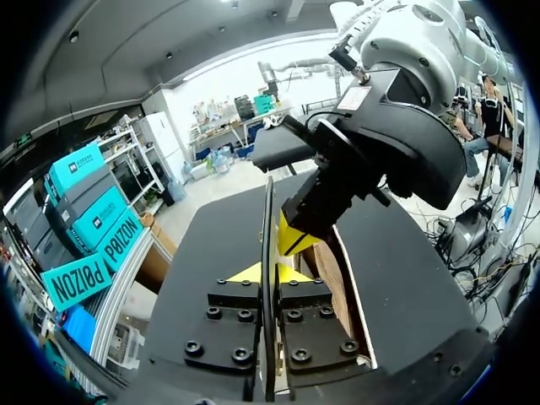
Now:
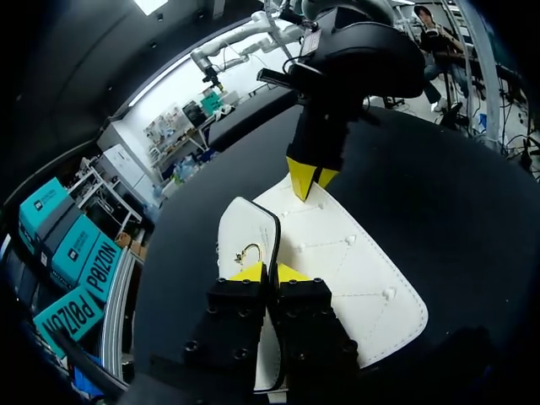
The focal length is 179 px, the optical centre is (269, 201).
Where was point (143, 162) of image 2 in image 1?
[181, 137]
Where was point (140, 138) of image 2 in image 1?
[185, 113]
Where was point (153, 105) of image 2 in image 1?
[207, 85]
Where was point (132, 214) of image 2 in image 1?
[155, 183]
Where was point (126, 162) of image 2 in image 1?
[165, 131]
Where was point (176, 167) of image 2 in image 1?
[212, 153]
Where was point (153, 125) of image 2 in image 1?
[201, 105]
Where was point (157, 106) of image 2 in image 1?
[210, 88]
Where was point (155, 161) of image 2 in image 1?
[193, 140]
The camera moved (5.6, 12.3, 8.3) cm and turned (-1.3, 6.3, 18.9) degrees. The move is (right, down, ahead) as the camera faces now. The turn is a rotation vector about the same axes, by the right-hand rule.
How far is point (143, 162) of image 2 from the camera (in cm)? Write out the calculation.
In image 1: (181, 137)
Lens distortion: too large to triangulate
Depth by eye ≈ 355.4 cm
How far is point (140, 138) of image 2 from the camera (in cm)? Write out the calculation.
In image 1: (185, 113)
Lens distortion: too large to triangulate
Depth by eye ≈ 367.5 cm
